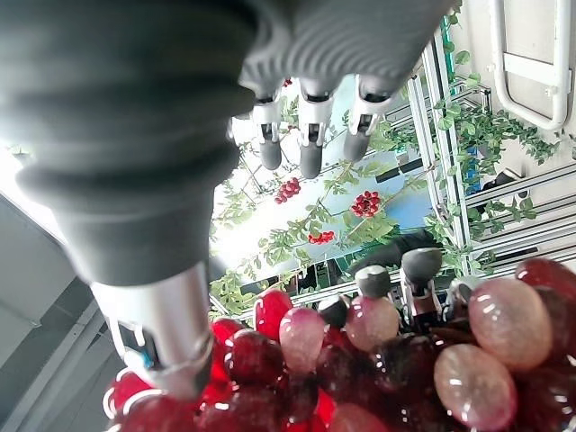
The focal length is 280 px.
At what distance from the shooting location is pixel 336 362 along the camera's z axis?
12.4 cm

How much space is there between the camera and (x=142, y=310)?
0.07 metres

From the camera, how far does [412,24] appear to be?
0.07 m

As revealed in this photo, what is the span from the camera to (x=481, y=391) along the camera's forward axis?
9.4cm

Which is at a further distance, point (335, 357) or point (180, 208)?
point (335, 357)

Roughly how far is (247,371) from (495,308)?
0.10 meters

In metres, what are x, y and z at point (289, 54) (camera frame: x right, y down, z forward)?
(0.004, -0.043, 0.070)

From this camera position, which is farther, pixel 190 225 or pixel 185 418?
pixel 185 418

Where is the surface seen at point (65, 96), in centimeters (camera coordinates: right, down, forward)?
(-3.2, -2.0, 4.4)

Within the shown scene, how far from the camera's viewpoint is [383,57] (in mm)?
75

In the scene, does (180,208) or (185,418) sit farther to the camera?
(185,418)

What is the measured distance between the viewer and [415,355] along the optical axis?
0.373 ft

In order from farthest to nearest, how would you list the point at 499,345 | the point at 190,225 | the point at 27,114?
the point at 499,345 → the point at 190,225 → the point at 27,114

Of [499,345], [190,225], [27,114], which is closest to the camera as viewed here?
[27,114]

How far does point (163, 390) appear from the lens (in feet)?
0.28

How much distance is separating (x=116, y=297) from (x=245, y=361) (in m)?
0.07

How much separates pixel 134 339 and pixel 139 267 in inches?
0.97

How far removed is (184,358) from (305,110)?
134 millimetres

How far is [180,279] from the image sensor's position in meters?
0.07

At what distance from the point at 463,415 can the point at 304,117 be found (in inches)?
5.92

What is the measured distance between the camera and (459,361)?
0.333 ft

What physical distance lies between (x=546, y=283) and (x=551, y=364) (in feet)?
0.10

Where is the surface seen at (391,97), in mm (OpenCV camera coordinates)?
(47, -53, 115)
